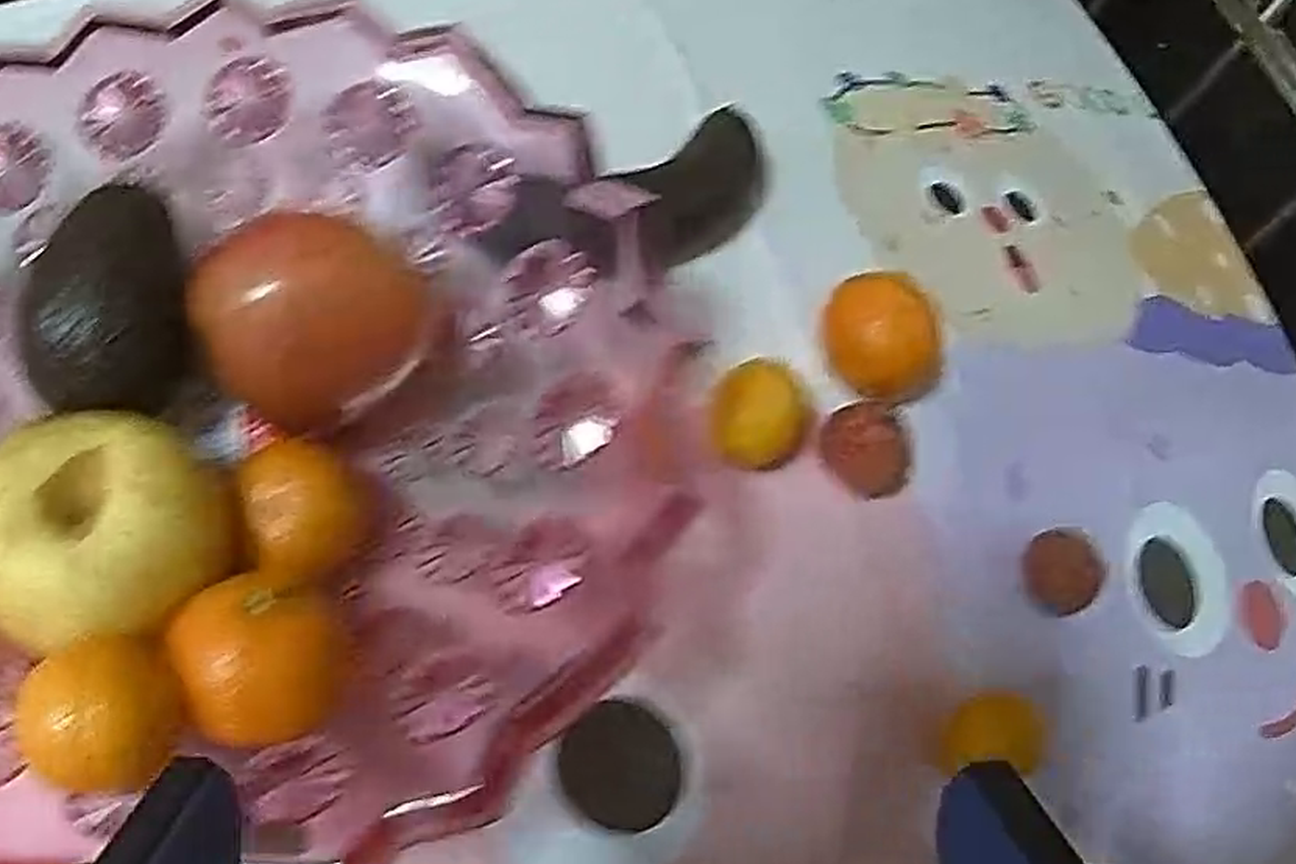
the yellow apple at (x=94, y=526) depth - 8.3 inches
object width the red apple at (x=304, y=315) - 2.4 inches
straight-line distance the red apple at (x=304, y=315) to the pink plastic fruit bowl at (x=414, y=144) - 3.3 inches
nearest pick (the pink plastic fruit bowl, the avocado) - the avocado
